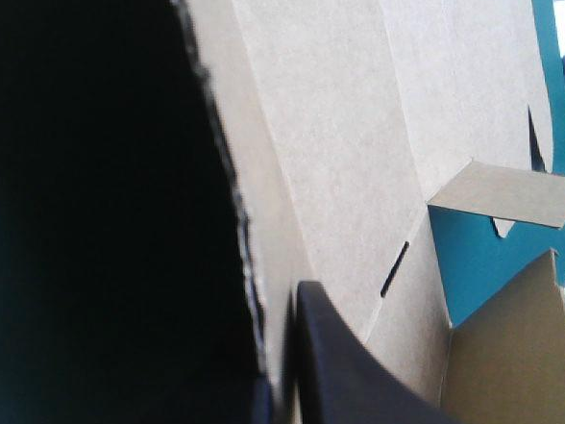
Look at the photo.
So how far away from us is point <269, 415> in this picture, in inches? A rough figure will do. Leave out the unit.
3

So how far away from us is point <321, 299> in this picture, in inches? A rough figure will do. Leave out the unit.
4

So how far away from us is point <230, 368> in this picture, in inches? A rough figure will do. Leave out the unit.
3

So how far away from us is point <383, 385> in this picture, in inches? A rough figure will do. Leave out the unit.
3

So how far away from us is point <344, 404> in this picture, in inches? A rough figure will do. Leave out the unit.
3

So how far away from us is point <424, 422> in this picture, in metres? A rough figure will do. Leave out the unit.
0.06

